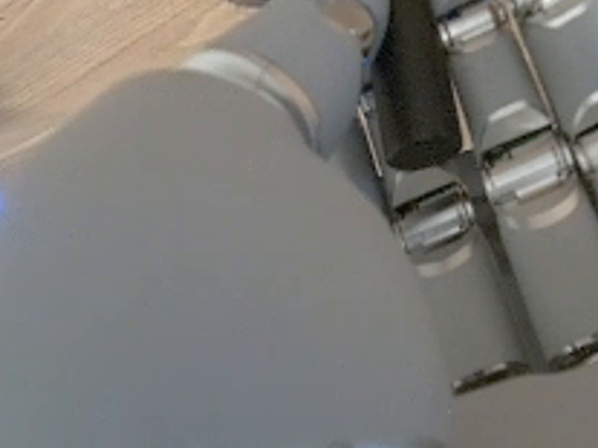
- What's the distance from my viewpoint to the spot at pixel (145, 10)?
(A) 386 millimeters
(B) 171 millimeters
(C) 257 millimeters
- A
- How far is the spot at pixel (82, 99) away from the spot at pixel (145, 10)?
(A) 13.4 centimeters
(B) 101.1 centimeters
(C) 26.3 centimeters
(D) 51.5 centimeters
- A
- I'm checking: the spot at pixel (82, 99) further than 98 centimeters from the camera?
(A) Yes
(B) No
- B
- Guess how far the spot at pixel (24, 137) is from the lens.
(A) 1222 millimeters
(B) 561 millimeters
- B
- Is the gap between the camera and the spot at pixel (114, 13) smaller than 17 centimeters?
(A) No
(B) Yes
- A
